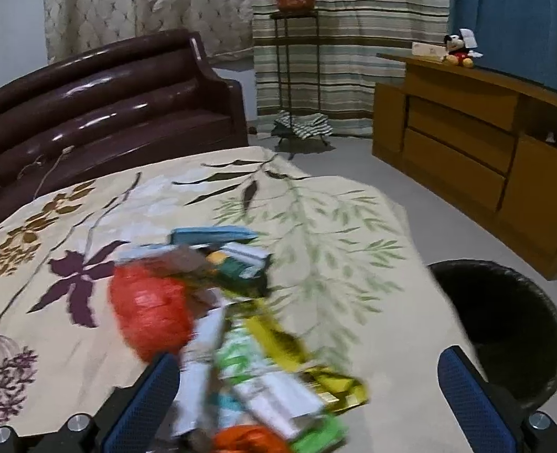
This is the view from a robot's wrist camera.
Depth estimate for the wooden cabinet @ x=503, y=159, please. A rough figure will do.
105 centimetres
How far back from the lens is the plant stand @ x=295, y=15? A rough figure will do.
168 centimetres
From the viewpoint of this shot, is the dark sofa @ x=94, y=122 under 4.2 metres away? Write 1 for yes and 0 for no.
1
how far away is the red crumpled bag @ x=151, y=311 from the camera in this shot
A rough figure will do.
18 centimetres
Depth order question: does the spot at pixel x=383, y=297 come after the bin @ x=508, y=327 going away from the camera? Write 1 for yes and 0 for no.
0
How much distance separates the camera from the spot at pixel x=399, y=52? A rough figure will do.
183 centimetres
